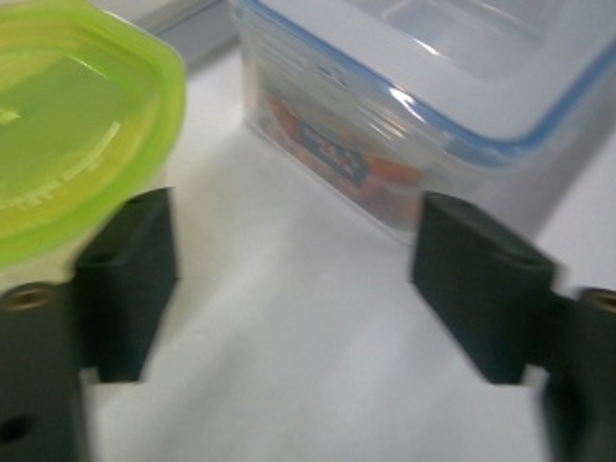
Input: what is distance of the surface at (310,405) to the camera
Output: 14.3 cm
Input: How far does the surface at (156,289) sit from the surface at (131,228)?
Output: 1.5 cm
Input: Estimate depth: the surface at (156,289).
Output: 8.8 cm
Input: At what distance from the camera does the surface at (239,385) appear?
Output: 14.3 cm
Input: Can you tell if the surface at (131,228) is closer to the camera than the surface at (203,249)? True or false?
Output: true
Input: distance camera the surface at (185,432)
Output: 13.3 cm
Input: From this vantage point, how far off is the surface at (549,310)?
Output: 7.8 cm
